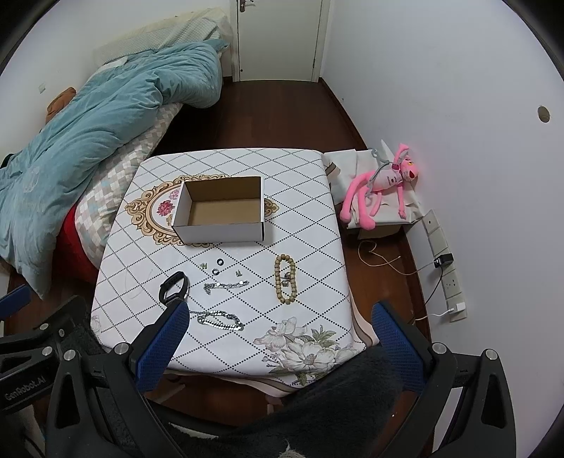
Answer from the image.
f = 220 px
[INFO] the point at <256, 218> distance from lens: 48 centimeters
[INFO] camera-nearest of the point at <160, 222> and the point at <253, 400>: the point at <160, 222>
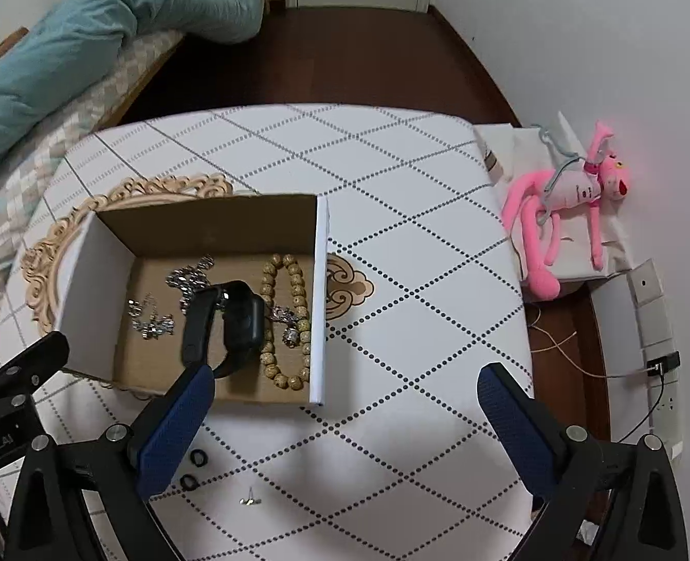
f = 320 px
[INFO] the point at <424, 98> distance from lens: 105 centimeters
[INFO] camera-nearest of the point at <272, 439> and the point at <318, 57>: the point at <272, 439>
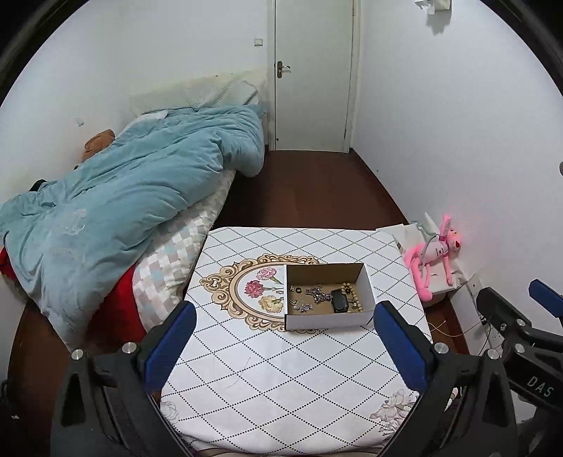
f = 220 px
[INFO] the point at <235, 113> distance from lens: 148 centimeters
[INFO] camera-nearest of the point at <410, 127> and the point at <305, 385>: the point at <305, 385>
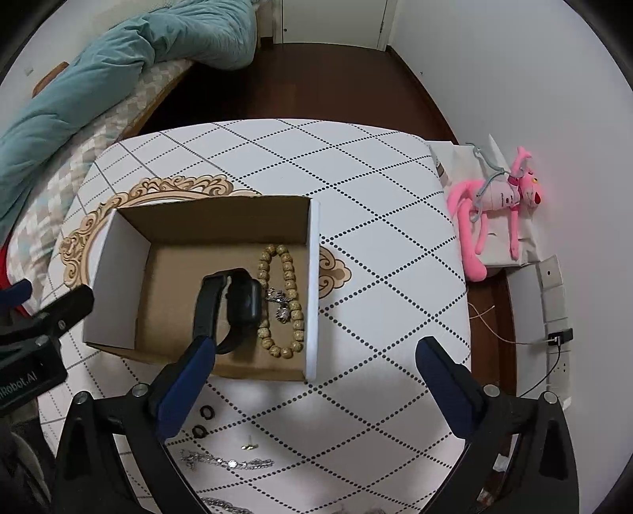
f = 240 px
[INFO] the point at <427, 245> distance from lens: 24 centimeters
[INFO] camera-nearest of the point at <337, 140> and the point at <127, 222>: the point at <127, 222>
